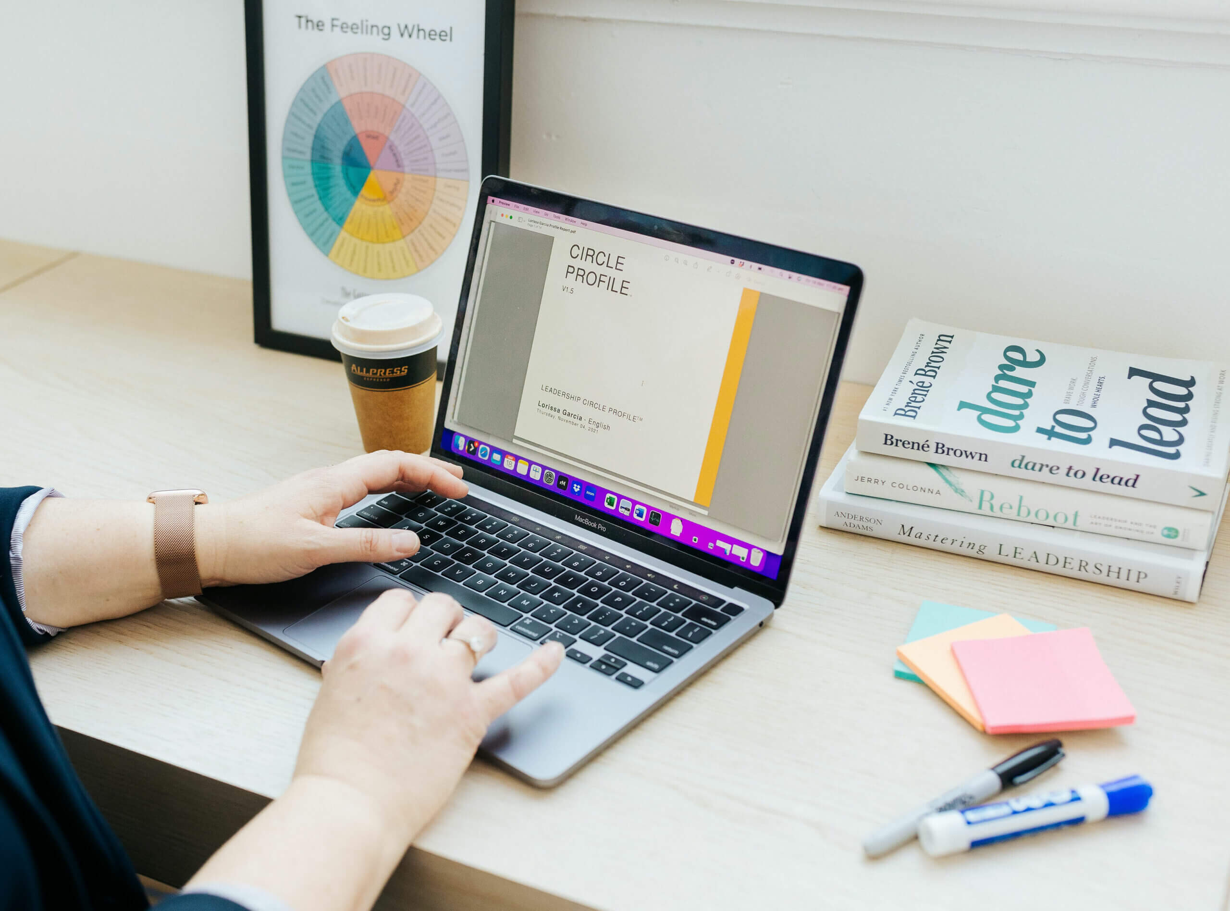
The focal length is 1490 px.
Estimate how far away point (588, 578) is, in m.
0.824
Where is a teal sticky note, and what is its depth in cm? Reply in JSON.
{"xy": [951, 620], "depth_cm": 81.1}
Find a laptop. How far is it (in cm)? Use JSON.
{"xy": [604, 463], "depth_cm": 86.3}
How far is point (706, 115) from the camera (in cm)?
104.1
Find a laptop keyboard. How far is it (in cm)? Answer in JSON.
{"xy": [551, 584], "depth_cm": 82.0}
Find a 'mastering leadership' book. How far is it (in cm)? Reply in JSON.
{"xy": [1018, 541], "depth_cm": 85.8}
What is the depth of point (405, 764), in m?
0.679
